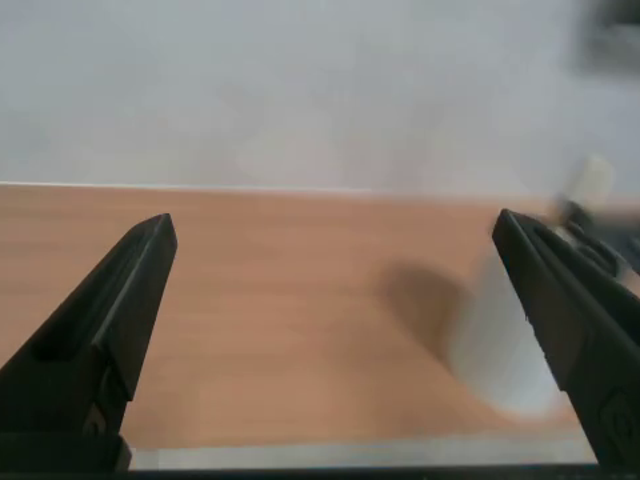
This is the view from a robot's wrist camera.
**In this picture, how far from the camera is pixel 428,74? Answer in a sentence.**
From where the picture was taken, pixel 428,74 is about 85.8 centimetres away.

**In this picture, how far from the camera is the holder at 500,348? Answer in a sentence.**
From where the picture was taken, the holder at 500,348 is about 48.4 centimetres away.

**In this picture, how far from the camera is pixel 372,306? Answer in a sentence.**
From where the picture was taken, pixel 372,306 is about 67.4 centimetres away.

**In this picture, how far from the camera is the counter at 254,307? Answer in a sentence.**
From where the picture was taken, the counter at 254,307 is about 64.0 centimetres away.

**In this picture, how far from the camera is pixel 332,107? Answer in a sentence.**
From where the picture was taken, pixel 332,107 is about 87.0 centimetres away.

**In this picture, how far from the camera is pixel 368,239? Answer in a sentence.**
From where the picture was taken, pixel 368,239 is about 82.8 centimetres away.

